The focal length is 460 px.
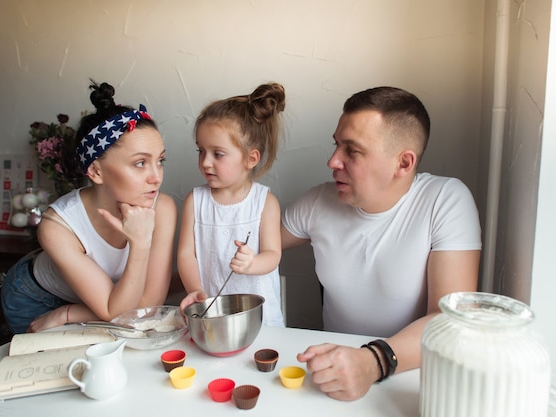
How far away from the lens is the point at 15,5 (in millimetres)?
2287

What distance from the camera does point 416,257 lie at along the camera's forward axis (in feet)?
4.34

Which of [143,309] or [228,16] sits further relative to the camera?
[228,16]

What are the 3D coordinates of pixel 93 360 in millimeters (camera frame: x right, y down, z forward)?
(-365, 300, 903)

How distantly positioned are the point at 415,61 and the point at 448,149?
36cm

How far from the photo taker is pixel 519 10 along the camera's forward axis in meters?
1.21

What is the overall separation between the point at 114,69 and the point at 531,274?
1.94m

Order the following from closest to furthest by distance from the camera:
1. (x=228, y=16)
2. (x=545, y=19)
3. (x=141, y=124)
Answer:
(x=545, y=19) < (x=141, y=124) < (x=228, y=16)

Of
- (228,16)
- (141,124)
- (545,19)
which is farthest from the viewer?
(228,16)

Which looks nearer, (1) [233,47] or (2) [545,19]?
(2) [545,19]

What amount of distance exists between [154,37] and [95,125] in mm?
780

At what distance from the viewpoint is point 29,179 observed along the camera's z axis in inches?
93.6

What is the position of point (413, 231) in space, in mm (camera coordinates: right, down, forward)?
(396, 67, 1329)

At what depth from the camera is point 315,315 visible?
6.64 ft

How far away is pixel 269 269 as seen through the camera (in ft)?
4.87

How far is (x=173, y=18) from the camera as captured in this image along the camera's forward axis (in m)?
2.01

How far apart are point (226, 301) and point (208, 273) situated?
1.35 ft

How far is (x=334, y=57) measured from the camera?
5.93ft

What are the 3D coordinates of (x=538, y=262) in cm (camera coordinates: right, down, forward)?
(55, 11, 96)

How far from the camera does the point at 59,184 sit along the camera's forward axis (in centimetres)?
221

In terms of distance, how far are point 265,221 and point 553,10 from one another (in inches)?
39.1

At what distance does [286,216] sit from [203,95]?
0.77m

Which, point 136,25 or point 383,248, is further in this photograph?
point 136,25
